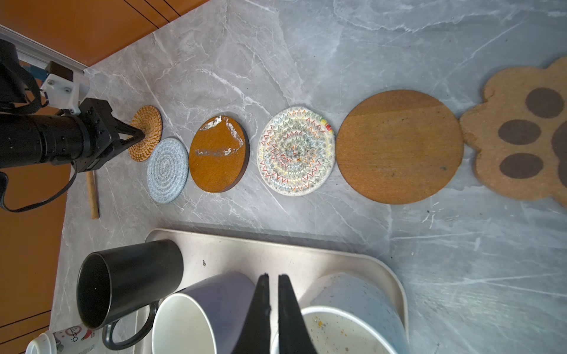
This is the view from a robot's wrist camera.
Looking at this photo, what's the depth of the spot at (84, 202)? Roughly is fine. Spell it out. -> Four hundred seventy-three millimetres
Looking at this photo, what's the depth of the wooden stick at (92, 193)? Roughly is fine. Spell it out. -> Four hundred forty-four millimetres
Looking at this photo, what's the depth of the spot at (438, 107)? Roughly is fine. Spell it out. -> One hundred eighty-six millimetres
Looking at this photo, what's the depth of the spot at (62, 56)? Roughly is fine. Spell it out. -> Five hundred forty-nine millimetres
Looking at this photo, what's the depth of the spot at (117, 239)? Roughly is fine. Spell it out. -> Three hundred ninety-nine millimetres
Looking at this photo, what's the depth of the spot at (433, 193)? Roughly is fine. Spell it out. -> One hundred seventy-nine millimetres
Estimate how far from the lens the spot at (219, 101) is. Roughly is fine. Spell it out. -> Three hundred twenty-two millimetres
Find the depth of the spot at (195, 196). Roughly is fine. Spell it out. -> Three hundred twenty millimetres
